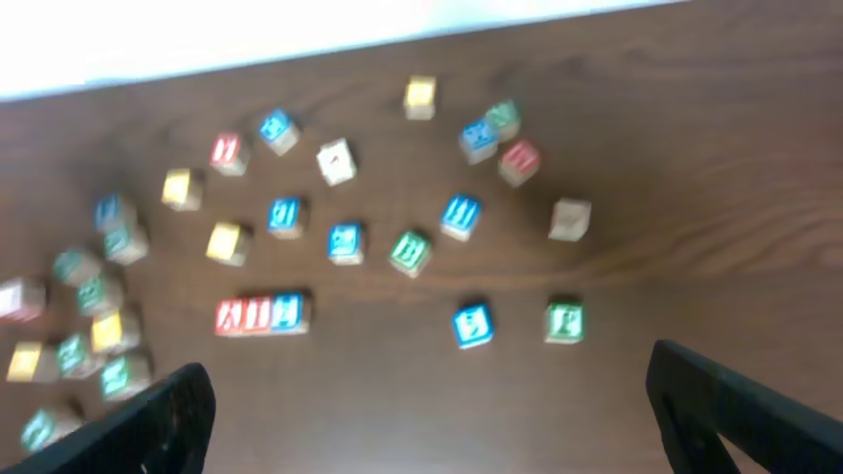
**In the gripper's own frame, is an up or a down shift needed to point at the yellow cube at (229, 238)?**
down

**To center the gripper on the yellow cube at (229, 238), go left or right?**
left

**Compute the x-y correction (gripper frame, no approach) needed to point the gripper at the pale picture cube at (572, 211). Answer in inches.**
6.0 inches to the right and 3.3 inches down

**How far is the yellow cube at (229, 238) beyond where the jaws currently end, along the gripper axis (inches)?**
13.7 inches

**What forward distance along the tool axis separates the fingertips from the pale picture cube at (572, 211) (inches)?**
12.9 inches

